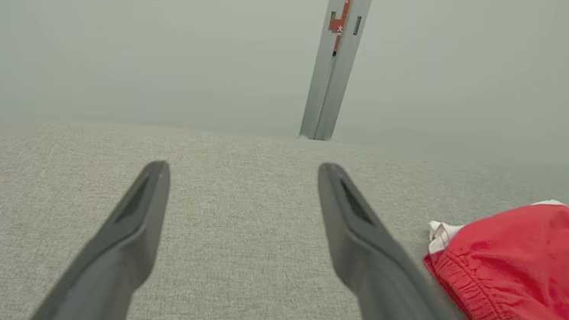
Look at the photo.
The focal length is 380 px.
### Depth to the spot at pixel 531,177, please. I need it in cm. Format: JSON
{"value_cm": 53.3}

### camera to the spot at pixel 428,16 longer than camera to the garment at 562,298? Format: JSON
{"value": true}

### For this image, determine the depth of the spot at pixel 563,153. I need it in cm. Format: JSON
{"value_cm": 97.9}

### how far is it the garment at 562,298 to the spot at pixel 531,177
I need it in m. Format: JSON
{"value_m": 0.302}

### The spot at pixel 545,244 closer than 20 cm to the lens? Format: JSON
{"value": false}

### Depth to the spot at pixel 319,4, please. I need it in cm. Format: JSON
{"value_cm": 71.4}

